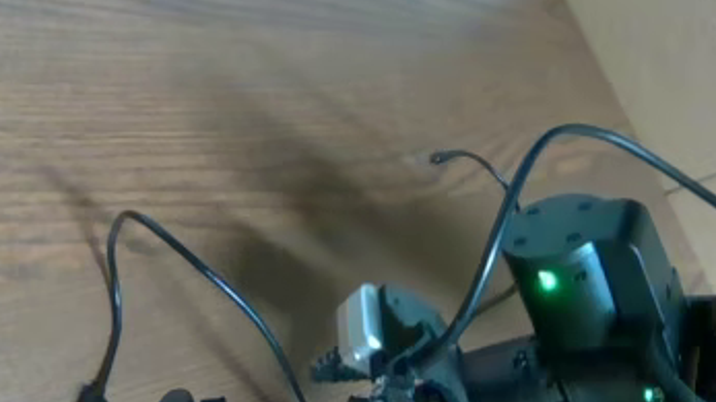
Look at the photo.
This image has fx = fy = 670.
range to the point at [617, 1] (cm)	104.6
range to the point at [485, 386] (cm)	38.1
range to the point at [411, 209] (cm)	64.4
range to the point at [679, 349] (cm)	35.1
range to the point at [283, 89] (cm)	59.4
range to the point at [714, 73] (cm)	97.2
